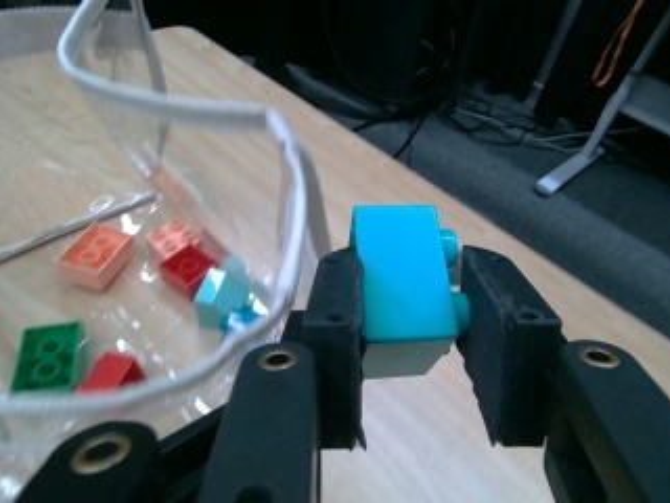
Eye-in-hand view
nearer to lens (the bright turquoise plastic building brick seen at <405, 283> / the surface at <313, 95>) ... the bright turquoise plastic building brick seen at <405, 283>
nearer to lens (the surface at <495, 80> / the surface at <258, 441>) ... the surface at <258, 441>
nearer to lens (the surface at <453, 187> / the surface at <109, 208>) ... the surface at <109, 208>
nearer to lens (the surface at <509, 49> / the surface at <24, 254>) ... the surface at <24, 254>
